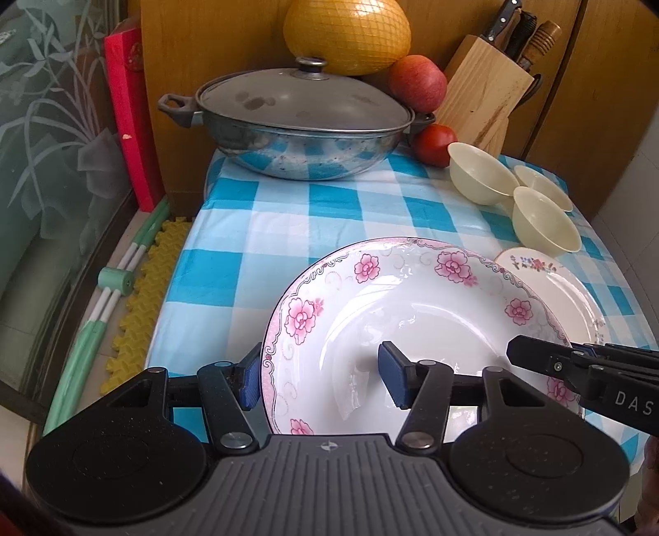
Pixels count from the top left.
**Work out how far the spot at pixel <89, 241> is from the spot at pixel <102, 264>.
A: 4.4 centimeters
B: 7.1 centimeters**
B

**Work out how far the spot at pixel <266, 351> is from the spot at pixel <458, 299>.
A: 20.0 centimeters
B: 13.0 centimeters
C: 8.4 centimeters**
B

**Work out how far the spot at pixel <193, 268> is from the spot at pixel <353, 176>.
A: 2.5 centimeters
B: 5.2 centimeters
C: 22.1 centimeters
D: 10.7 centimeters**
C

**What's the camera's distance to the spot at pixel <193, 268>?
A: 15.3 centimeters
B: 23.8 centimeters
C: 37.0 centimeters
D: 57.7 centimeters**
B

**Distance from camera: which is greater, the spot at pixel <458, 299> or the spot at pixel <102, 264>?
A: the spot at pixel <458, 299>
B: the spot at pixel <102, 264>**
B

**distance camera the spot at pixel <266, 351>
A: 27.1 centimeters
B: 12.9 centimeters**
B

